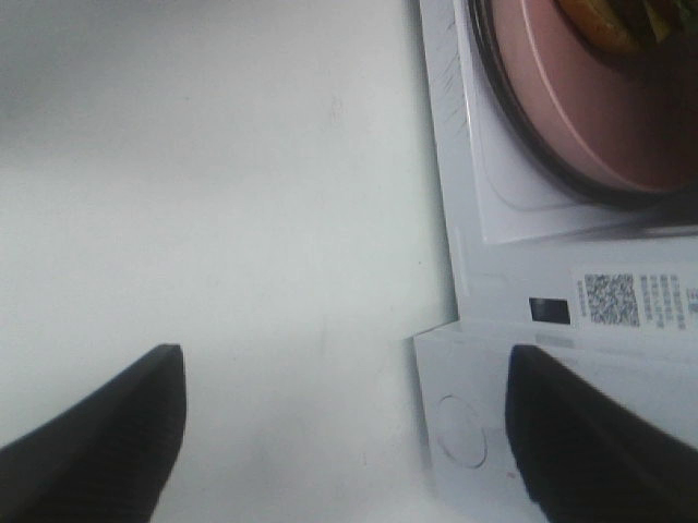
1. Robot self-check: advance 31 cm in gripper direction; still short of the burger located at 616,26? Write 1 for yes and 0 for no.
0
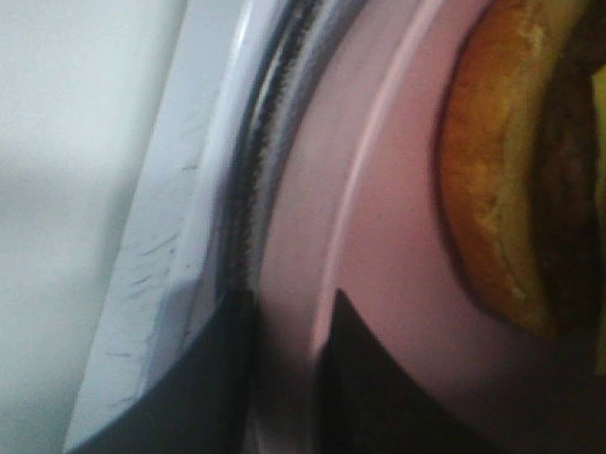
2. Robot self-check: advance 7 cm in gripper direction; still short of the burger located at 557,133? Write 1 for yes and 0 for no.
0
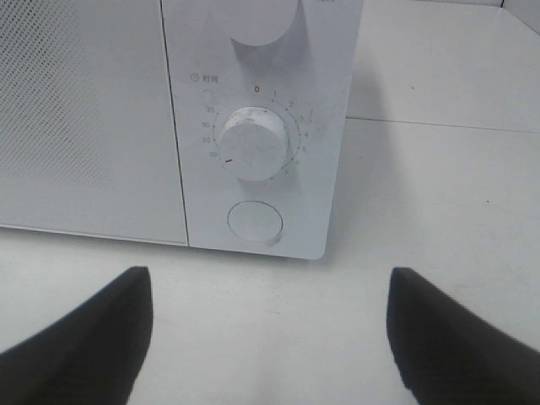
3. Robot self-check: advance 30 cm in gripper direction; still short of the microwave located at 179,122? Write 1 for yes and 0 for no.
0
